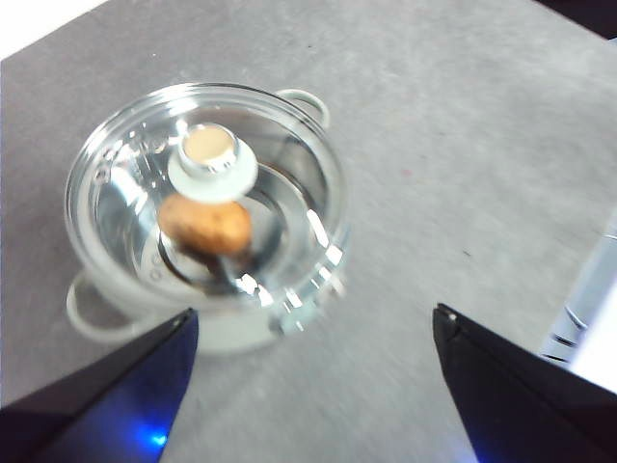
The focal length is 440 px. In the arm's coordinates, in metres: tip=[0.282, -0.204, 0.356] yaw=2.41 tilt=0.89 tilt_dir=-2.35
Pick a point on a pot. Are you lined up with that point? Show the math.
Pot: pixel (207, 217)
Going straight down, the gripper lands at: (296, 439)
Offset right in the image ≈ -0.088 m
Offset up in the image ≈ 0.174 m
Image right, in the arm's axes = (cos(yaw), sin(yaw)) = (cos(2.41), sin(2.41)) = (-0.744, 0.668)
Image up, in the arm's axes = (-sin(yaw), cos(yaw)) = (-0.668, -0.744)
Move = offset right * image right + offset up * image up = -0.088 * (-0.744, 0.668) + 0.174 * (-0.668, -0.744) = (-0.051, -0.188) m
Target = tip + move = (0.282, -0.204) + (-0.051, -0.188) = (0.231, -0.392) m
Distance to move = sqrt((-0.051)^2 + (-0.188)^2) = 0.195 m
Lined up (within 0.02 m)? 0.195 >= 0.02, so no
